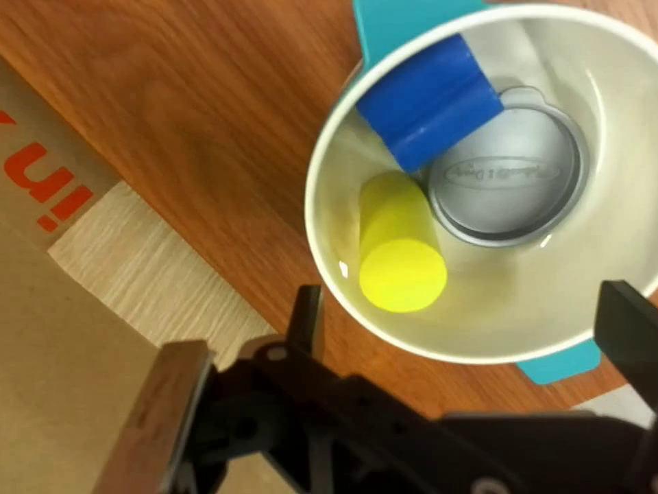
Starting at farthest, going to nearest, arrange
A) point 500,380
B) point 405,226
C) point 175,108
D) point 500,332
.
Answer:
point 500,380 → point 175,108 → point 500,332 → point 405,226

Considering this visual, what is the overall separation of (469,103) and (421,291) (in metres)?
0.063

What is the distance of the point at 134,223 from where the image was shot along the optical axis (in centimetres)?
25.7

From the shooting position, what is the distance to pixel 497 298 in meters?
0.202

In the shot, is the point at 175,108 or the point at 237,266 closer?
the point at 175,108

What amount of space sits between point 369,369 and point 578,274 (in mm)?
128

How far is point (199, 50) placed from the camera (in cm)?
19.9

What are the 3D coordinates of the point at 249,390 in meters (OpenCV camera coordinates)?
(-0.017, 0.032, 0.113)

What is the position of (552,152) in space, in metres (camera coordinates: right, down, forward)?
(0.092, -0.039, 0.201)

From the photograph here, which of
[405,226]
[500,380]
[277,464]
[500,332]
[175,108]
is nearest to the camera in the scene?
[277,464]

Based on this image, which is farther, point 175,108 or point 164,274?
point 164,274

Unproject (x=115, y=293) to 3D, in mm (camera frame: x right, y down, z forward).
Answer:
(-95, 21, 235)

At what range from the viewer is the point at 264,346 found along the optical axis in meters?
0.117

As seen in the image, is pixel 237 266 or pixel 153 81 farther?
pixel 237 266

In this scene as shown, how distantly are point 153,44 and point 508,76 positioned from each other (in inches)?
5.42

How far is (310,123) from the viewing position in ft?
0.688

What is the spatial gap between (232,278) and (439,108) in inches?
5.45

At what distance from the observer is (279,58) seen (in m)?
0.198

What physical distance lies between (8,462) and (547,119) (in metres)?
0.231

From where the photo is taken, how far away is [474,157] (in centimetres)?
20.4

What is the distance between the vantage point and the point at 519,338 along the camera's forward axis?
0.185 meters

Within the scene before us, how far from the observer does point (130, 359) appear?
0.747 ft

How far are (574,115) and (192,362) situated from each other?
0.172 m
